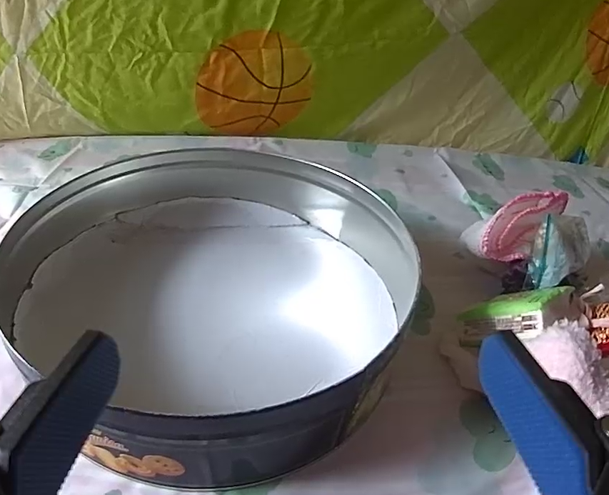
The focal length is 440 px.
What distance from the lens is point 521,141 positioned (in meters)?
0.580

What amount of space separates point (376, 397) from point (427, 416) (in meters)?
0.036

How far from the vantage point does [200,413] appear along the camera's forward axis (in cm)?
22.1

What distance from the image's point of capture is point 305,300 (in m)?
0.303

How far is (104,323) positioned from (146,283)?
0.161ft

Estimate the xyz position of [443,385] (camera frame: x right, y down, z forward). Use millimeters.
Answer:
(86, 86, 252)

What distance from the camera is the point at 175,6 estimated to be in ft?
1.394

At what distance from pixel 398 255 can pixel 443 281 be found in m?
0.080

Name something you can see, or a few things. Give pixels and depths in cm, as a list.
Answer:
- tin [203,443]: 16.1 cm

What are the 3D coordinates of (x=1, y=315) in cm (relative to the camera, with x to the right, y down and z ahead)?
(-17.8, 4.4, 21.0)

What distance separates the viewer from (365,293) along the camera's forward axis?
0.308 m

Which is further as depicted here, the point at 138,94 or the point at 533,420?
the point at 138,94

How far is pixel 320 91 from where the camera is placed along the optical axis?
517mm

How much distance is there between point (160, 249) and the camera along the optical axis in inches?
13.24

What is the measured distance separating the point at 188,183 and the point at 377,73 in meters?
0.285

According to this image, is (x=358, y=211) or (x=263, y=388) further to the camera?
(x=358, y=211)

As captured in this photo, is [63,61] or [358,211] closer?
[358,211]

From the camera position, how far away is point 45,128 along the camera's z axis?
507 millimetres
